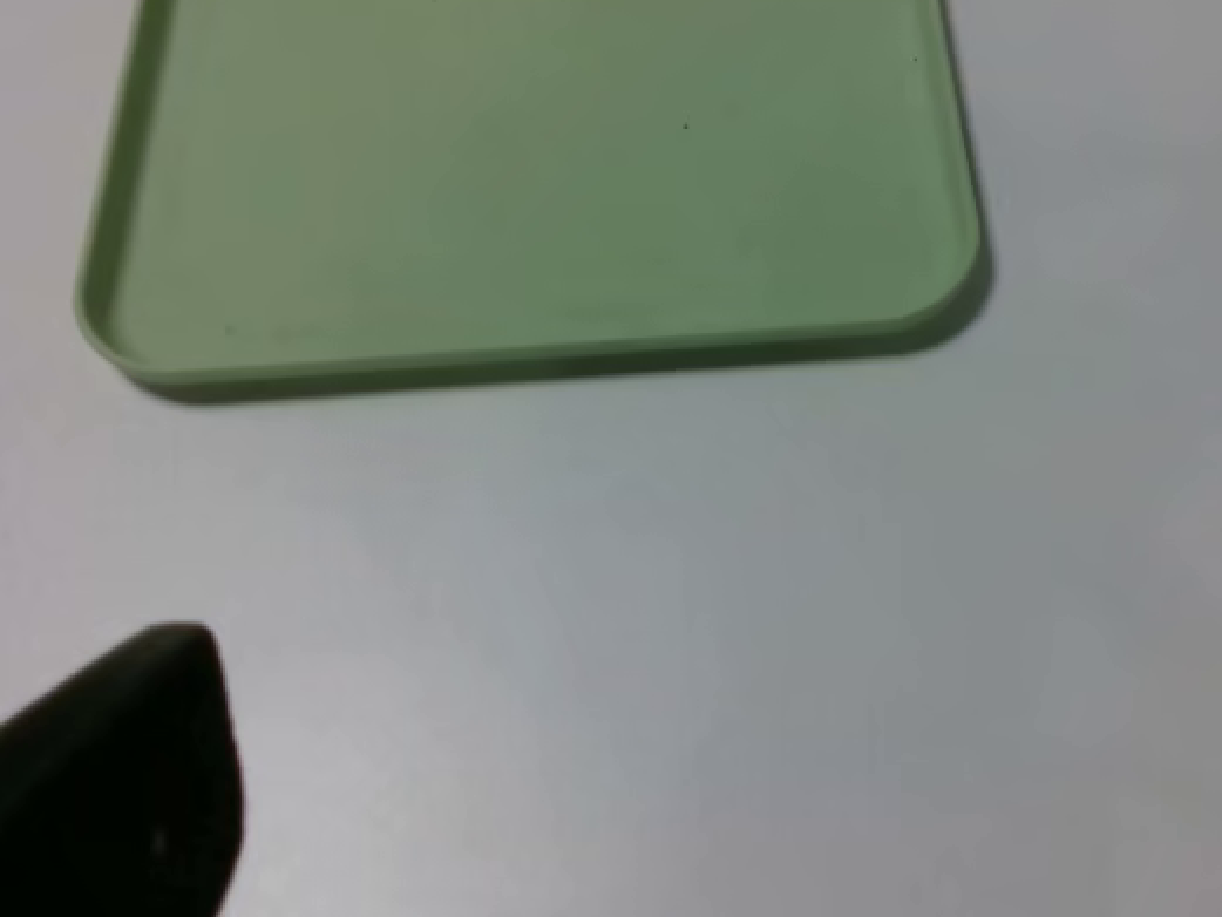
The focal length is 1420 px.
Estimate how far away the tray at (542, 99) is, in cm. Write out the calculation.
Real size ~ 27.5 cm
Edges: (120, 97), (960, 97)
Size in the image = 960 - 120 = 840 px
Distance = focal length * real size / size in the image = 1420 * 27.5 / 840 = 46.5 cm
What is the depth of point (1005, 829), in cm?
34.9
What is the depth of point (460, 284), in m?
0.436
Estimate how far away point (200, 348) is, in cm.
42.8
